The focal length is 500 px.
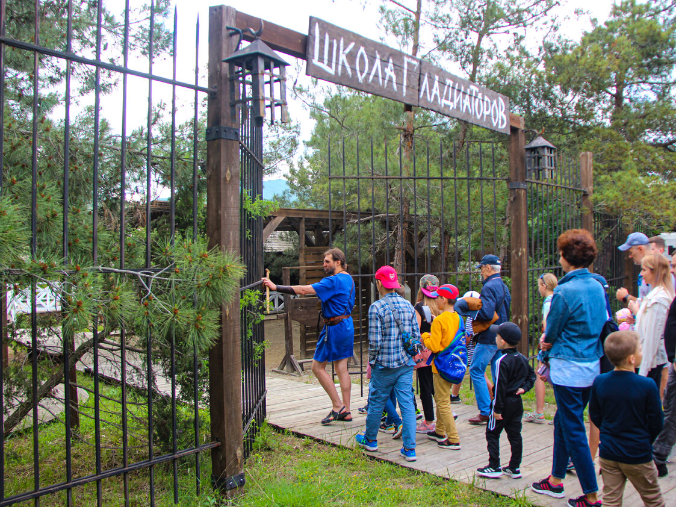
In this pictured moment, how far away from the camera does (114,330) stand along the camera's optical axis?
2.96 metres

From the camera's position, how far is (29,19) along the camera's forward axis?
3629 millimetres

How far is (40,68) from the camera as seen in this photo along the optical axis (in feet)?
12.3

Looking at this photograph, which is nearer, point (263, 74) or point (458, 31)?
point (263, 74)

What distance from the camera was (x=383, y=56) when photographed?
4.10 metres

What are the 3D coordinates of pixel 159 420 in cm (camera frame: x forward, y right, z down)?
(344, -121, 114)

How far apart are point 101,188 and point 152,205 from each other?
3749mm

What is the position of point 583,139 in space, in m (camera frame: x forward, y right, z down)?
(11.75, 5.81, -2.70)

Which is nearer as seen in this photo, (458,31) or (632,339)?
(632,339)

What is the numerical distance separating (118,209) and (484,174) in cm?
938

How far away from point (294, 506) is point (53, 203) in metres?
2.05

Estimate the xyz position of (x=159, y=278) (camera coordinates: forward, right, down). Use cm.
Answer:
(241, -86, 12)

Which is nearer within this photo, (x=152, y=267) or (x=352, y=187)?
(x=152, y=267)

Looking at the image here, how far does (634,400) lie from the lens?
2397 mm

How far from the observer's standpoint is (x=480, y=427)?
14.0 ft

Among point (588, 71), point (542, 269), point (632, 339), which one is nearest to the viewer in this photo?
point (632, 339)

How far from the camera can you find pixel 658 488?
2428 millimetres

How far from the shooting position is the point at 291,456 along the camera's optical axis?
3661mm

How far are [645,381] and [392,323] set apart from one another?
1625 millimetres

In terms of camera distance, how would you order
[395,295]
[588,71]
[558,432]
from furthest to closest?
[588,71], [395,295], [558,432]

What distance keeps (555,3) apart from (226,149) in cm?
1170

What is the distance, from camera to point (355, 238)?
40.7ft

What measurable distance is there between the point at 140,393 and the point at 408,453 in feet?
6.29
